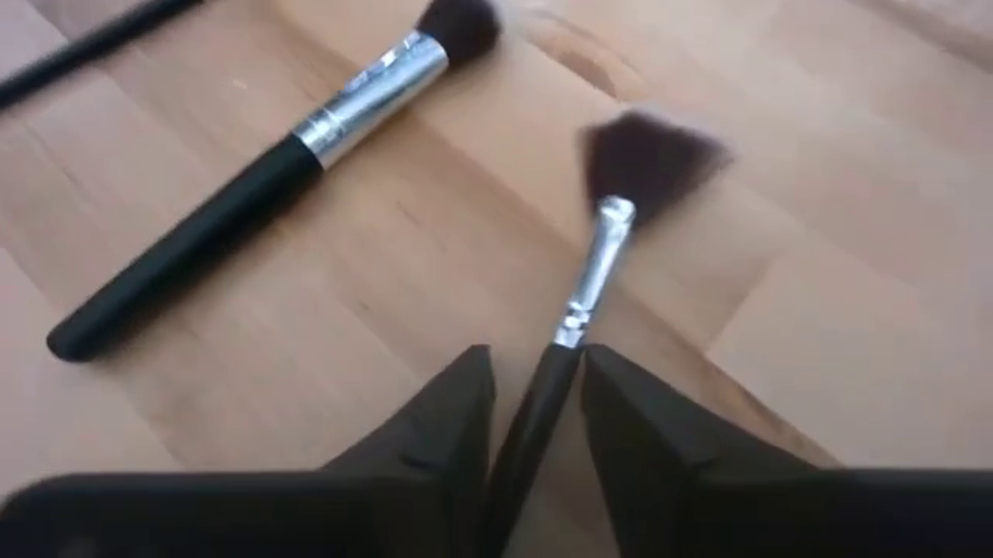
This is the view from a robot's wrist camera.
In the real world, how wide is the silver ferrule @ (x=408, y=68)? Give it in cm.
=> Approximately 1.1 centimetres.
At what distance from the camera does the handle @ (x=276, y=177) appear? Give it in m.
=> 0.096 metres or so.
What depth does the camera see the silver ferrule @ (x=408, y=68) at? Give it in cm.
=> Estimated at 10.4 centimetres.
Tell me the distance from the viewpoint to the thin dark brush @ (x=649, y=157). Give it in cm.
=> The camera is 10.3 centimetres from the thin dark brush @ (x=649, y=157).
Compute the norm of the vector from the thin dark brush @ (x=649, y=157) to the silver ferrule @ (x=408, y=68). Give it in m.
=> I'd say 0.053 metres.
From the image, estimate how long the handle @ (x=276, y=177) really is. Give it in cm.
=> Probably 5.6 centimetres.
